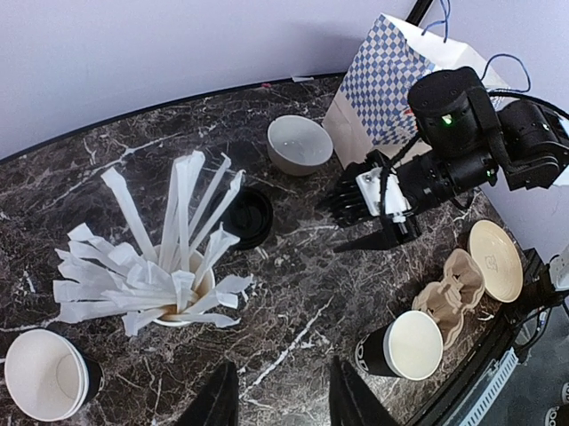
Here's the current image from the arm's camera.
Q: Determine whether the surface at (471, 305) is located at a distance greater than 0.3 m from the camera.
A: Yes
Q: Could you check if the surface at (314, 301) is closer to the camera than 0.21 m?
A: No
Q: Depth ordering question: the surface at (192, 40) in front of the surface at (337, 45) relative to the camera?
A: Yes
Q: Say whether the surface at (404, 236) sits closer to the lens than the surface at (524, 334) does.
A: Yes
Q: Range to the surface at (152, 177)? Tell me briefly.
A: The scene depth at the surface at (152, 177) is 0.469 m.
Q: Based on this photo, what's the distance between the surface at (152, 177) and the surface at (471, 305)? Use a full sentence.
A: The estimated distance from the surface at (471, 305) to the surface at (152, 177) is 0.593 m.
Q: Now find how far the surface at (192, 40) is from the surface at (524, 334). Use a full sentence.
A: The estimated distance from the surface at (192, 40) to the surface at (524, 334) is 0.939 m.
